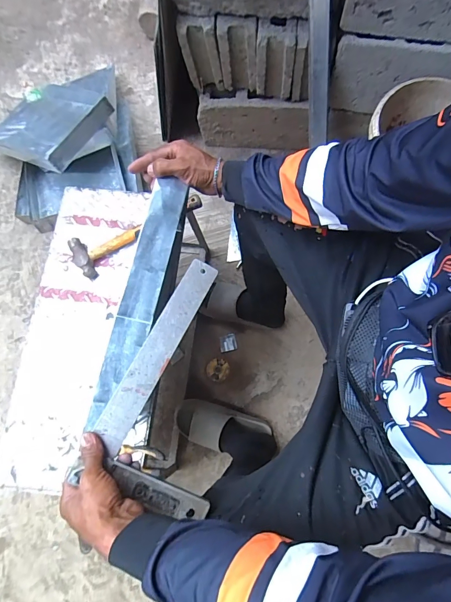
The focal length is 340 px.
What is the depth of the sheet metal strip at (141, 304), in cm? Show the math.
Edge pixels: (165, 179), (93, 429)
Real span ≈ 38.3 cm
Span in pixels = √((165 - 93)² + (429 - 179)²) = 260 px
Depth = focal length × real span / span in pixels = 340 × 38.3 / 260 = 50.1 cm
